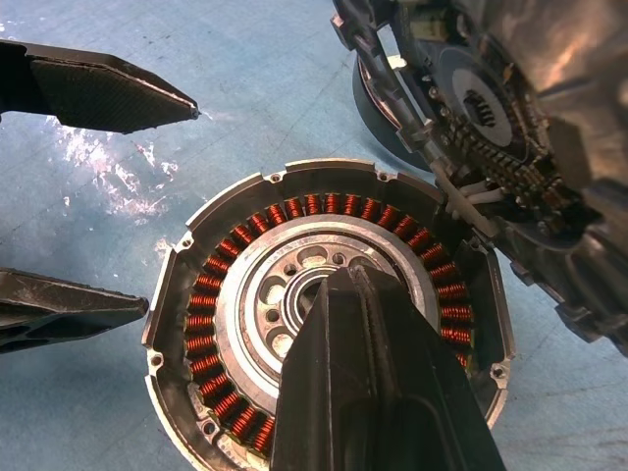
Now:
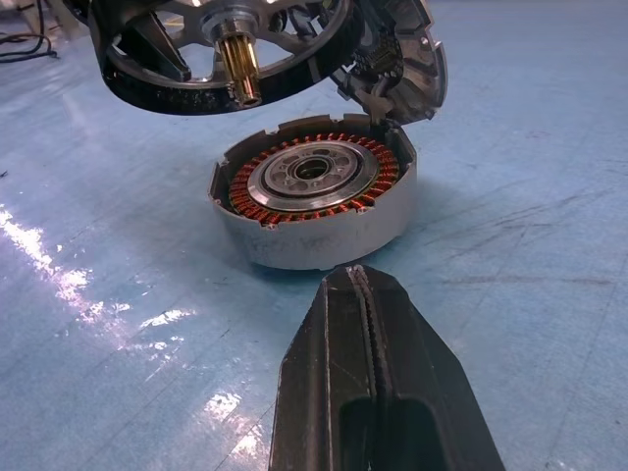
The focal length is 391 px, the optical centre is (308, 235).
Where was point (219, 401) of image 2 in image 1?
out of view
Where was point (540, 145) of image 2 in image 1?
out of view
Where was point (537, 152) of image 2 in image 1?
out of view
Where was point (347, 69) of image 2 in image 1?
[427, 123]
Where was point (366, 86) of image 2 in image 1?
[455, 172]
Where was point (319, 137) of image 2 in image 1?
[348, 207]
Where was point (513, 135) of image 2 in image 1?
out of view
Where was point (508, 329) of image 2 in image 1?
out of view
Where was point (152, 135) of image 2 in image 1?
hidden
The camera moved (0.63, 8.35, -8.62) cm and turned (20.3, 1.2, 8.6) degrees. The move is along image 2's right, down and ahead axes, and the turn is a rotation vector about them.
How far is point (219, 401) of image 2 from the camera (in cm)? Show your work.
Same point in image 1: out of view, so can't triangulate
Depth by eye ≈ 13.1 cm
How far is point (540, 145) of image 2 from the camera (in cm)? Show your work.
Same point in image 1: out of view, so can't triangulate
Depth by eye ≈ 20.7 cm
